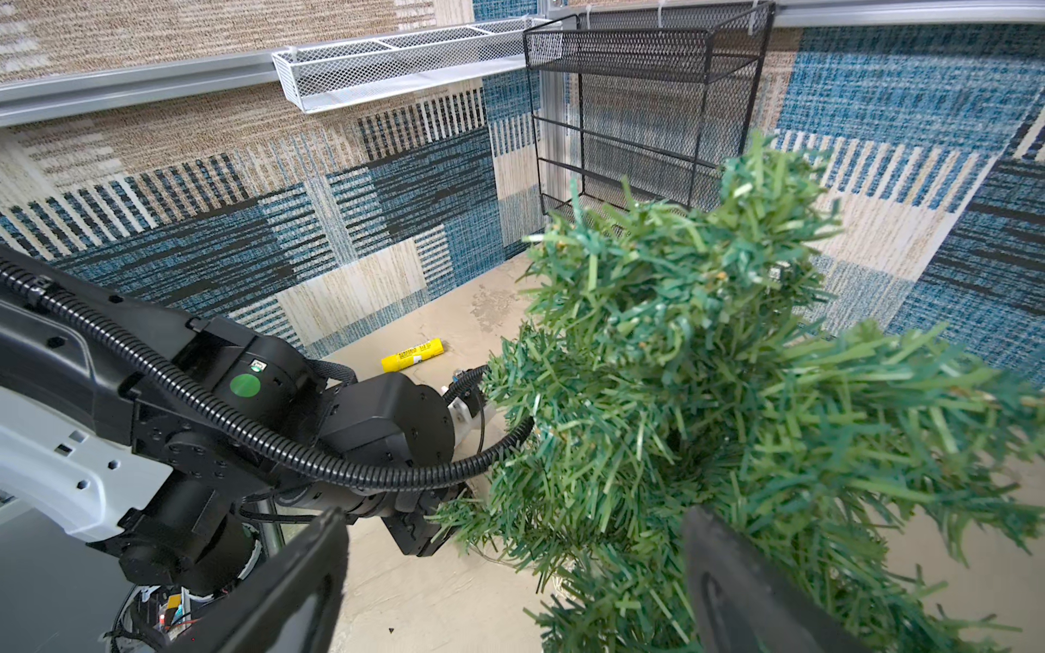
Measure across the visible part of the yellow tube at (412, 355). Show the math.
True size ~ 10.0 cm
Endpoints: (382, 367), (442, 345)
Apparent size = sqrt((442 - 382)**2 + (367 - 345)**2) = 64 px
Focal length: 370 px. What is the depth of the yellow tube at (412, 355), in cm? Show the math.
Depth = focal length * true size / apparent size = 370 * 10.0 / 64 = 57.8 cm
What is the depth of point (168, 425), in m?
0.199
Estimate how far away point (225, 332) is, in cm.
23.2
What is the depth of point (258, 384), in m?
0.224
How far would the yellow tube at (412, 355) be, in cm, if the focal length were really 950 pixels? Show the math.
Depth = focal length * true size / apparent size = 950 * 10.0 / 64 = 148.4 cm
